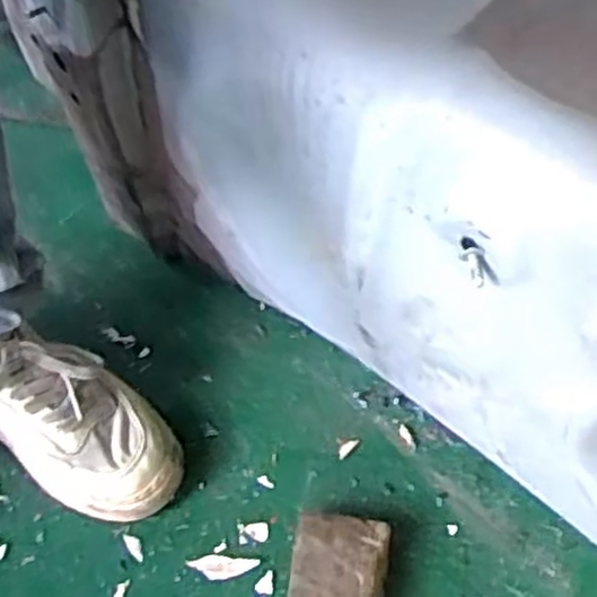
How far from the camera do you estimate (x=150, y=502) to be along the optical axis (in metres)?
0.64

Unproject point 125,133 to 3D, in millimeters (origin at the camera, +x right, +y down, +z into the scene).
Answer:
(-143, -136, 689)

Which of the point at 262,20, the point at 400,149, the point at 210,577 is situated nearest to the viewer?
the point at 400,149

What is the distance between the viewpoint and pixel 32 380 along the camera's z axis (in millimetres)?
639

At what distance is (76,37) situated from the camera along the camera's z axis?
24.12 inches

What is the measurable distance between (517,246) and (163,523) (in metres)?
0.39

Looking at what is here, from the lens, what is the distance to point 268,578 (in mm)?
624

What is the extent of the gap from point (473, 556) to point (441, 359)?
21.9cm

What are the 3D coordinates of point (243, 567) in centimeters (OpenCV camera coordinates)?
(-4.3, 20.7, 63.3)

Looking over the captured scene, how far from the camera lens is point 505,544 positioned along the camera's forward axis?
2.138 ft

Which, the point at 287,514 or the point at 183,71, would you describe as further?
the point at 287,514

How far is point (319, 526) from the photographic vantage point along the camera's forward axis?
0.62 metres

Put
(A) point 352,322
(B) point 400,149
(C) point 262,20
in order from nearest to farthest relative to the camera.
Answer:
(B) point 400,149, (C) point 262,20, (A) point 352,322

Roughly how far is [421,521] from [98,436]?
26.5 centimetres

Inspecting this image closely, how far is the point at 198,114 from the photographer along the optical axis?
1.904ft

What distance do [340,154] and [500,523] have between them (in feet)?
1.15

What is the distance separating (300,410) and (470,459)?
150mm

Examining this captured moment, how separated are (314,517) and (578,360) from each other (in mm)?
290

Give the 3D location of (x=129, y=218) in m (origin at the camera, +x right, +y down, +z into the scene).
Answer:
(-0.162, -0.076, 0.792)

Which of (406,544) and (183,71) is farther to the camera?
(406,544)

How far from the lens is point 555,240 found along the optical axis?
1.300 ft

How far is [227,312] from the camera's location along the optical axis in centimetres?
79.8

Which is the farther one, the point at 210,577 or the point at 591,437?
the point at 210,577
